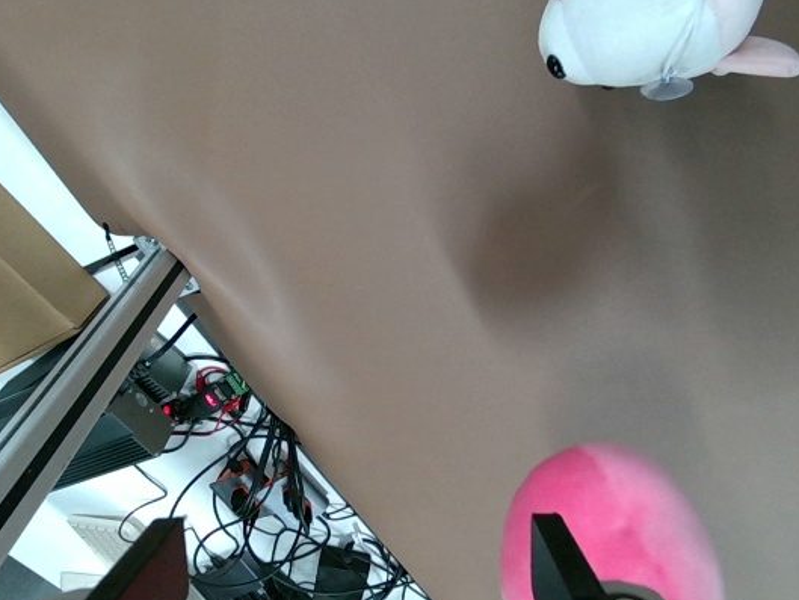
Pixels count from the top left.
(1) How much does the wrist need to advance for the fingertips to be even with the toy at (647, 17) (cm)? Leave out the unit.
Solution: 14.8
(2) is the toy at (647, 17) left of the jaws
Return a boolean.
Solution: False
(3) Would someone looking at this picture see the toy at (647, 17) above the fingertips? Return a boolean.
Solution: True
